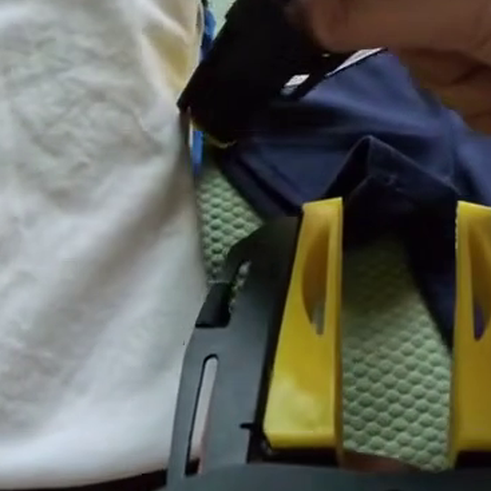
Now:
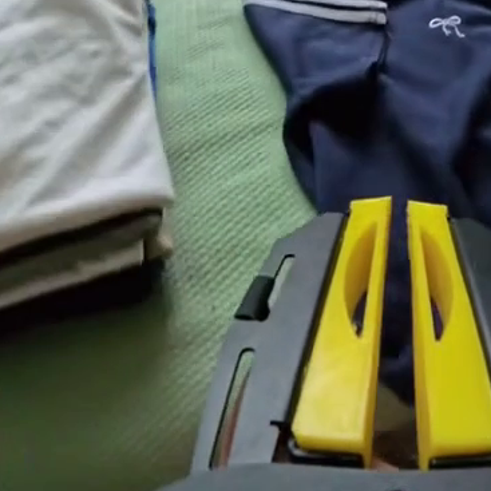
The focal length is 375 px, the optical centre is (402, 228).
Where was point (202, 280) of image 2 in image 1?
out of view
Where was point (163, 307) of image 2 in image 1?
out of view
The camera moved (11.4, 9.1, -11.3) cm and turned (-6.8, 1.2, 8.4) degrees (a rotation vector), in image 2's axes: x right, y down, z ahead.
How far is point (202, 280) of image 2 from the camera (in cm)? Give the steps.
Same point in image 1: out of view, so can't triangulate
Estimated depth ≈ 27.9 cm
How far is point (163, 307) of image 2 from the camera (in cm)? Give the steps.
Same point in image 1: out of view, so can't triangulate
Estimated depth ≈ 26.4 cm
